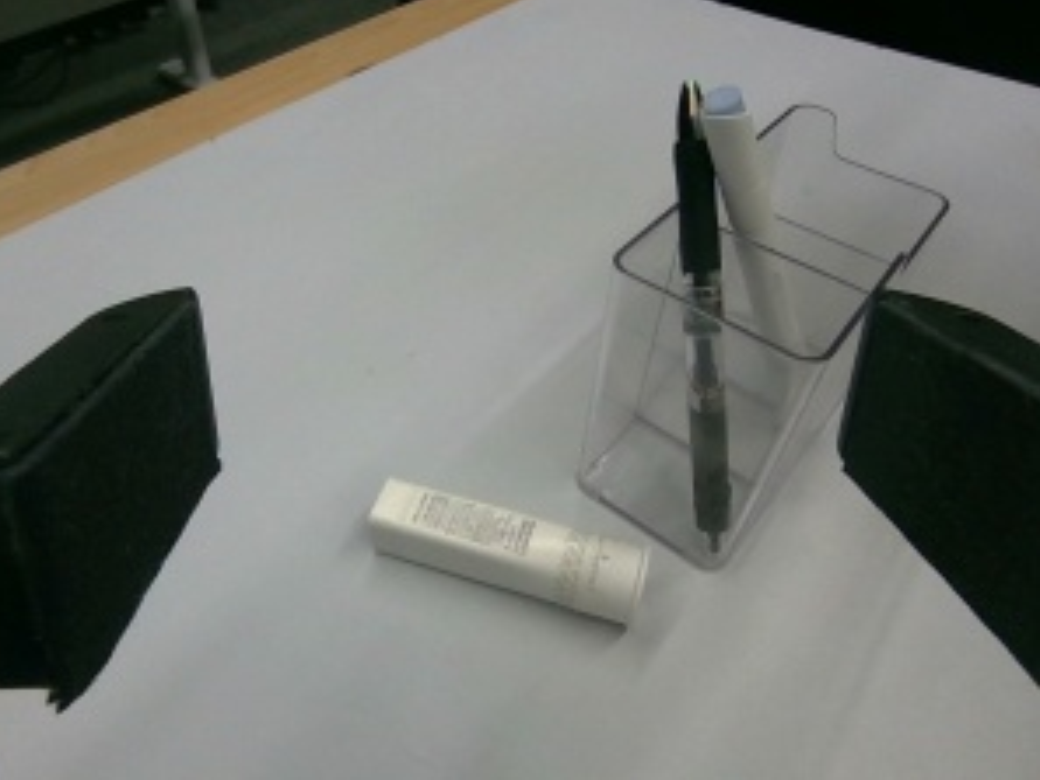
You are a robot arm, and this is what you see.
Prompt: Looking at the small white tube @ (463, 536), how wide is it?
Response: roughly 2.4 centimetres

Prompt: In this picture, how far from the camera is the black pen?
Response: roughly 22.2 centimetres

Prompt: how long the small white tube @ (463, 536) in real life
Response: roughly 8.7 centimetres

